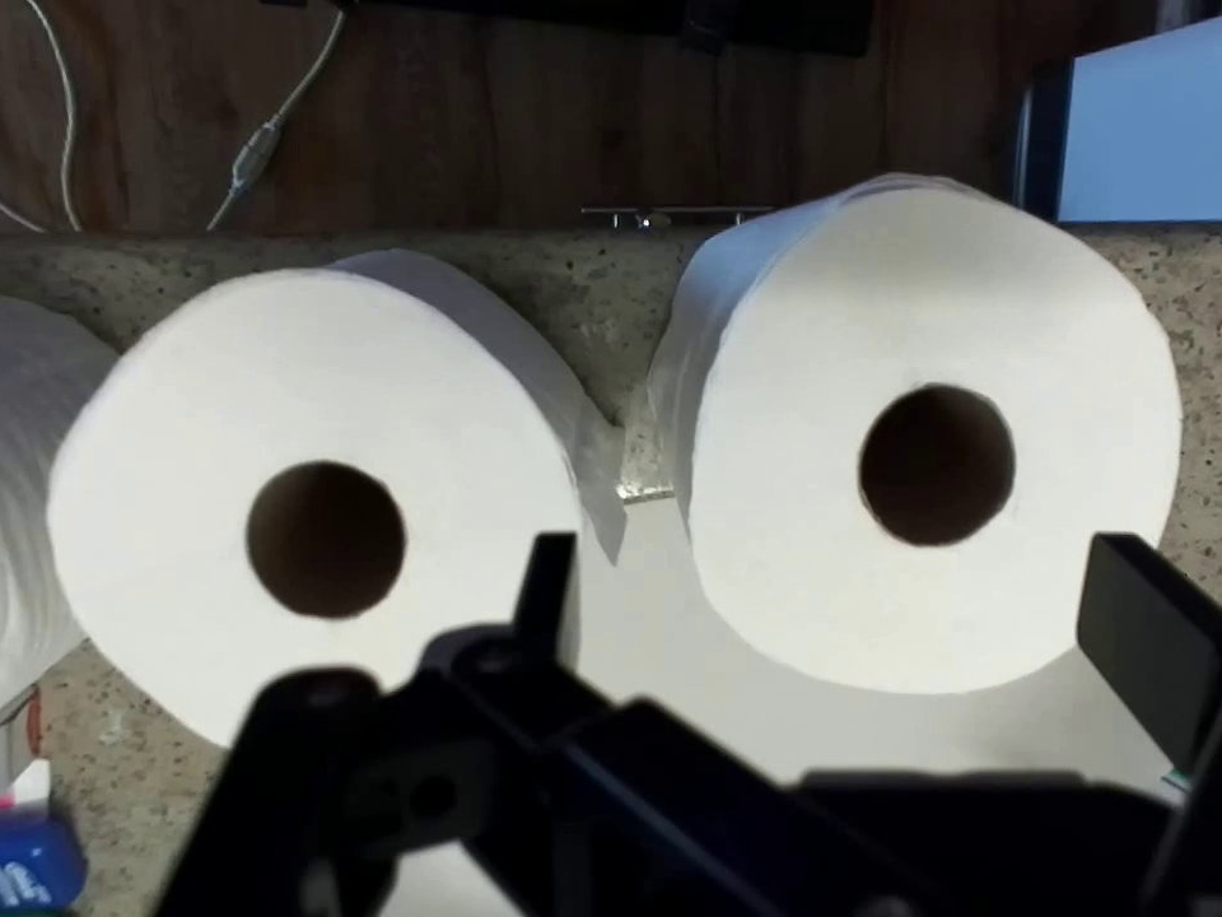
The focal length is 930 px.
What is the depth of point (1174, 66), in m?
0.848
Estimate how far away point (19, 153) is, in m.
1.148
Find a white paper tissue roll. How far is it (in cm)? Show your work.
Location: (913, 373)
Edges: (861, 186), (993, 684)
Size in the image = √((993 - 861)² + (684 - 186)²) = 515 px
Real size ≈ 13.9 cm
Distance = focal length · real size / size in the image = 930 · 13.9 / 515 = 25.1 cm
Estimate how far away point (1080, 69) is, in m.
1.023
